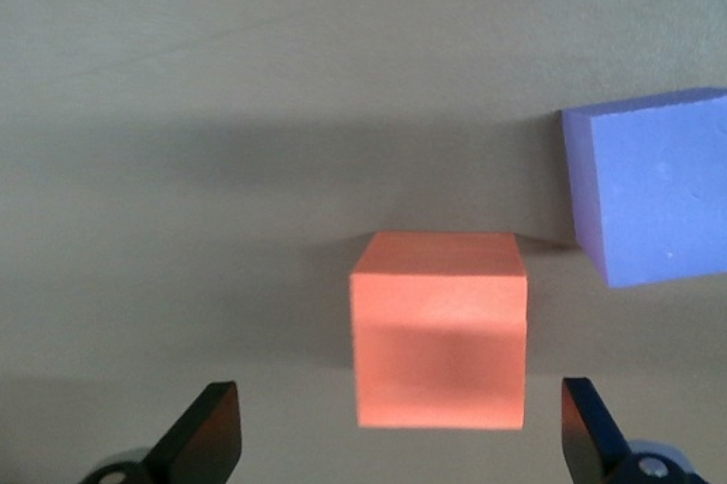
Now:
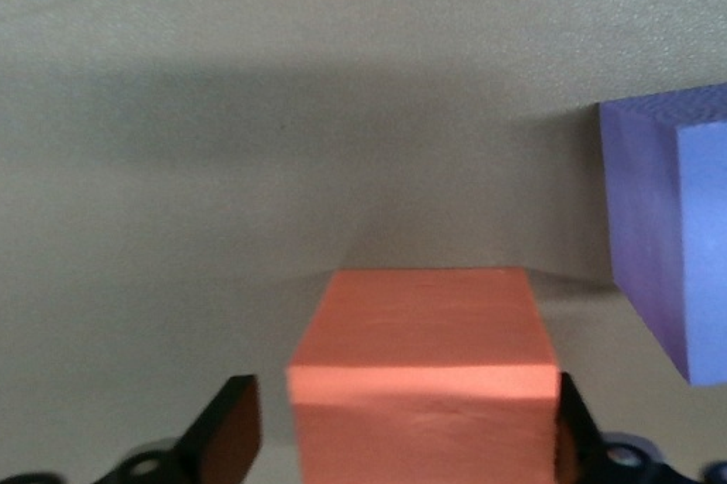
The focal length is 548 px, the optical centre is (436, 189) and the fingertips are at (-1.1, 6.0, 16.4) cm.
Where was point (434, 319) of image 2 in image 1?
[447, 256]
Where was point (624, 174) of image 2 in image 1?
[574, 155]
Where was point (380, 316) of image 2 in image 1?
[410, 254]
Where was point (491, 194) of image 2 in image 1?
[487, 176]
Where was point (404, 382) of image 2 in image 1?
[427, 285]
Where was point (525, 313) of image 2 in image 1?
[510, 254]
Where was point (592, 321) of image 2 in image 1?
[561, 270]
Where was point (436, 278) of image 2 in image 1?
[449, 237]
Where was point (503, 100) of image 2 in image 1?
[493, 108]
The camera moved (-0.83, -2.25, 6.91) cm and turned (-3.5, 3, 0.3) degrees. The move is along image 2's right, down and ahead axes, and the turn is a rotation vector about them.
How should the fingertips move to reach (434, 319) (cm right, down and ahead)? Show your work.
Same point in image 1: (447, 256)
Lens distortion: small
With the camera's turn undone = (447, 256) rotated by (3.5, -3, -0.3) degrees = (419, 222)
Shift in y = 222 − 319 = -97 px
Pixels from centre = 222 − 189 = 33 px
Depth = (focal length × move down − pixels from centre × move ahead) / shift = (548 × (-2.25) − 33 × 6.91) / (-97) = (-1233 − 228.03) / (-97) = -1461.03 / (-97) = 15.1 cm
Right of the camera = (x − centre x) × depth / focal length = (434 − 436) × 15.1 / 548 = -0.1 cm
Down from the camera = (y − centre y) × depth / focal length = (319 − 189) × 15.1 / 548 = 3.6 cm
Offset = (right, down, depth) − fingertips = (-0.1, 3.6, 15.1) − (-1.1, 6.0, 16.4) = (1.0, -2.4, -1.3) cm
Between the fingers? no
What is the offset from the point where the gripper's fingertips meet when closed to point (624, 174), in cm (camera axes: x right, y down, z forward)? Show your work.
Same point in image 1: (574, 155)
Lens distortion: small
With the camera's turn undone = (574, 155) rotated by (3.5, -3, -0.3) degrees = (544, 121)
Shift in x = 544 − 624 = -80 px
Pixels from centre = 544 − 436 = 108 px
Depth = (focal length × move right − pixels from centre × move ahead) / shift = (548 × (-0.83) − 108 × 6.91) / (-80) = (-454.84 − 746.28) / (-80) = -1201.12 / (-80) = 15.0 cm
Right of the camera = (x − centre x) × depth / focal length = (624 − 436) × 15.0 / 548 = 5.1 cm
Down from the camera = (y − centre y) × depth / focal length = (174 − 189) × 15.0 / 548 = -0.4 cm
Offset = (right, down, depth) − fingertips = (5.1, -0.4, 15.0) − (-1.1, 6.0, 16.4) = (6.2, -6.4, -1.4) cm
Between the fingers? no
